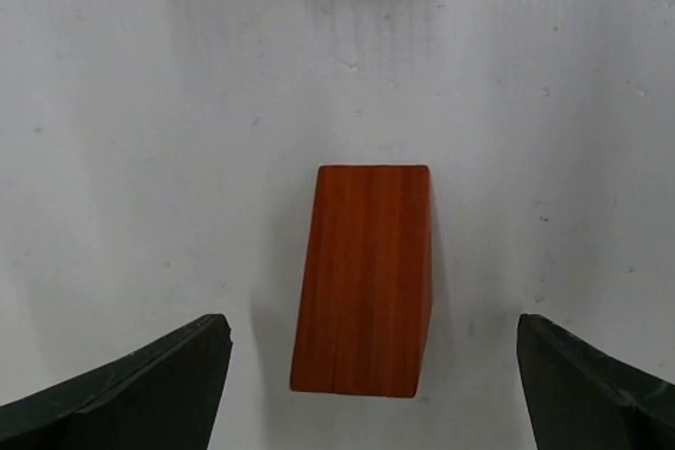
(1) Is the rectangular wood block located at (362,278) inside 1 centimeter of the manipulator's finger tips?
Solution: no
